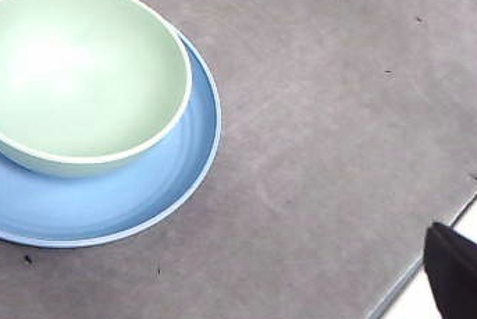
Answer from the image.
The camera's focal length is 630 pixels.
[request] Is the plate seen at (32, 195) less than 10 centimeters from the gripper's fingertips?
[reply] no
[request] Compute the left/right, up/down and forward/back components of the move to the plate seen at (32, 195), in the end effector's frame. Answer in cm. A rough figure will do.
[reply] left by 10 centimeters; down by 12 centimeters; forward by 23 centimeters
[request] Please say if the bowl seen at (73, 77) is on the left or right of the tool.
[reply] left
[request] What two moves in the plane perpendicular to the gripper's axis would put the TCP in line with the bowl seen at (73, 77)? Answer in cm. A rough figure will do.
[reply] left by 8 centimeters; down by 7 centimeters
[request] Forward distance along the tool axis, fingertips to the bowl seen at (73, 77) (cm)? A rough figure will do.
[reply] 30 centimeters
